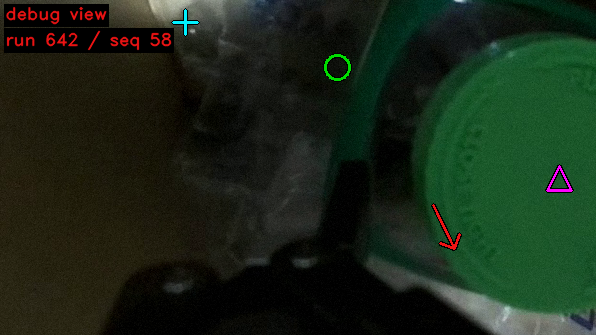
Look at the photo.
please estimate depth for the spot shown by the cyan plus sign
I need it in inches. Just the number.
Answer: 13.4
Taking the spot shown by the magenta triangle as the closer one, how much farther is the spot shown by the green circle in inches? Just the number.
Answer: 7.0
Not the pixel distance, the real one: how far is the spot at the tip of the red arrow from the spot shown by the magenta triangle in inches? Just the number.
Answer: 1.0
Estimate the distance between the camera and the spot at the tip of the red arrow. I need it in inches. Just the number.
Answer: 5.5
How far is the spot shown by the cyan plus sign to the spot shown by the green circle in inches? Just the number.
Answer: 3.1
